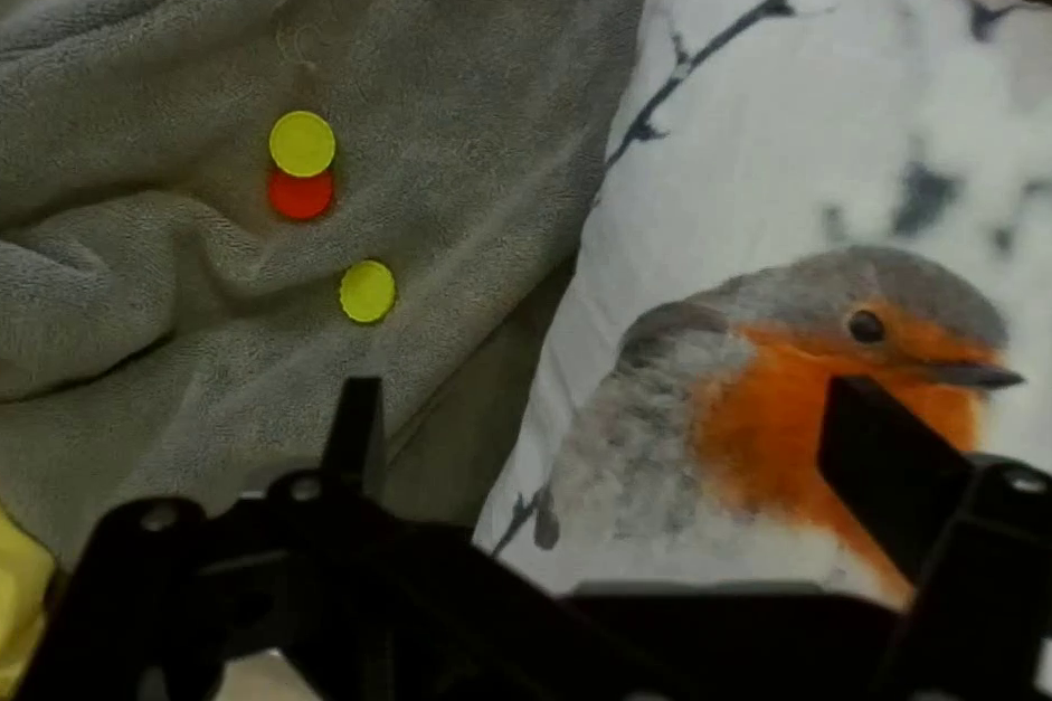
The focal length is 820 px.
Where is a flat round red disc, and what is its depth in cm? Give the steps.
Position in the image: (301, 196)
Endpoints: (267, 197), (332, 195)
Apparent size = √((332 − 267)² + (197 − 195)²) = 65 px
Actual size ≈ 3.3 cm
Depth = focal length × actual size ÷ apparent size = 820 × 3.3 ÷ 65 = 41.6 cm
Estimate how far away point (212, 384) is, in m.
0.412
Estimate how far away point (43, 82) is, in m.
0.359
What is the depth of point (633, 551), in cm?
26.6
